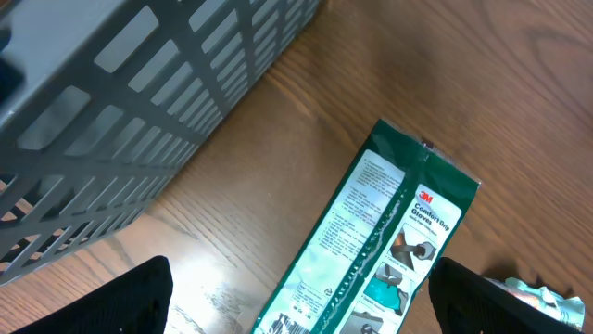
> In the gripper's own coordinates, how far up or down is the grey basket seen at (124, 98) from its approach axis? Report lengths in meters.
Up 0.044 meters
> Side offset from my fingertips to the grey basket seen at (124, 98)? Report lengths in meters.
Left 0.071 meters
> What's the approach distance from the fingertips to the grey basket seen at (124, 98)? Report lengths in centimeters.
5.2 centimeters
